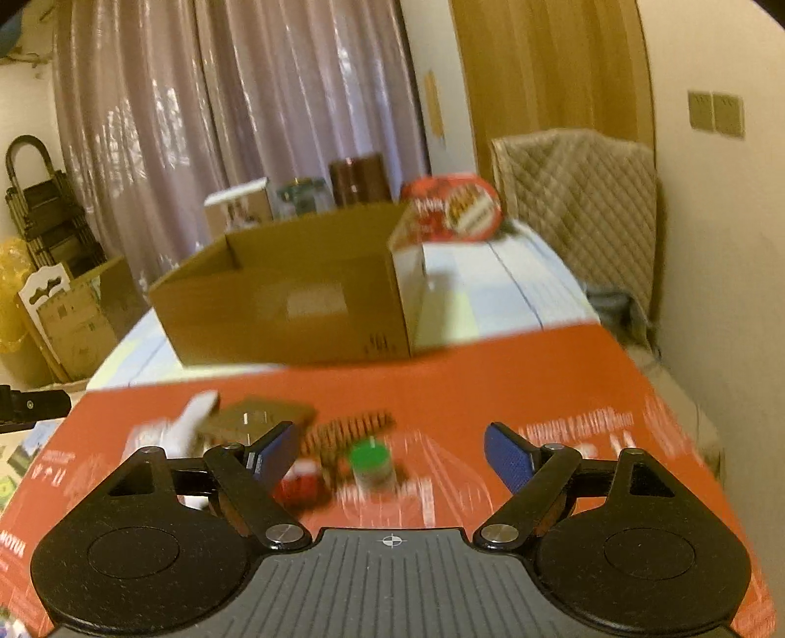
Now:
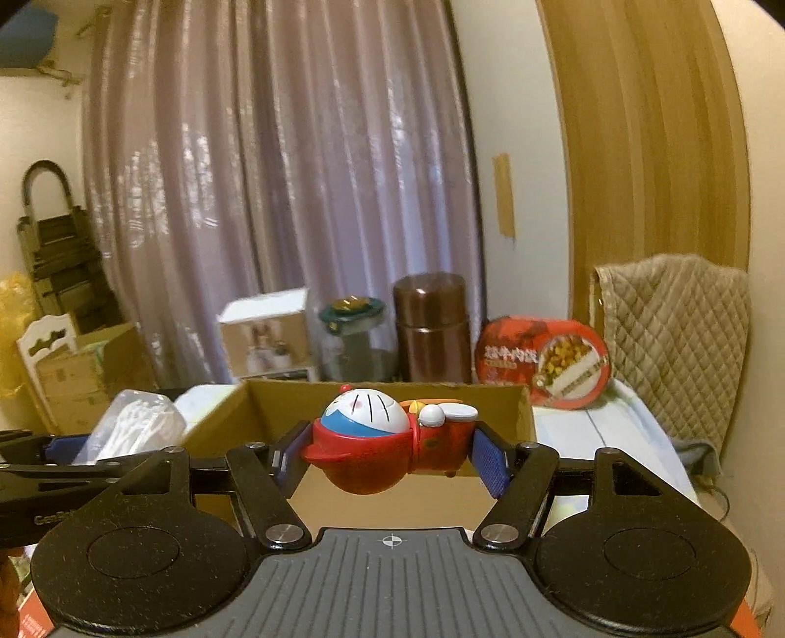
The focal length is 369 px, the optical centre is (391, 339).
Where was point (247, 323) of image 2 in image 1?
[224, 202]
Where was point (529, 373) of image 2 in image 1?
[438, 217]
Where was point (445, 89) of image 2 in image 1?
[386, 24]
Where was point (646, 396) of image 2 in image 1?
[554, 243]
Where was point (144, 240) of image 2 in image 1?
[124, 188]
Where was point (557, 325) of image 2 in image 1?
[456, 178]
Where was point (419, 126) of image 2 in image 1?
[364, 58]
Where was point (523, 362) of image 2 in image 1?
[433, 210]
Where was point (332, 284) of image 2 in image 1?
hidden
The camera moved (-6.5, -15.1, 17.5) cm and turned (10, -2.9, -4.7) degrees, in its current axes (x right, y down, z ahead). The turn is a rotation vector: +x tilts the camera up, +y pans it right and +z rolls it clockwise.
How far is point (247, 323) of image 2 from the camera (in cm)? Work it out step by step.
Same point in image 1: (224, 202)
Lens distortion: too large to triangulate
Depth ≈ 49.2 cm
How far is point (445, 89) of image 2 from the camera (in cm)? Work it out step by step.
Same point in image 1: (386, 24)
Lens distortion: too large to triangulate
Depth ≈ 112.0 cm
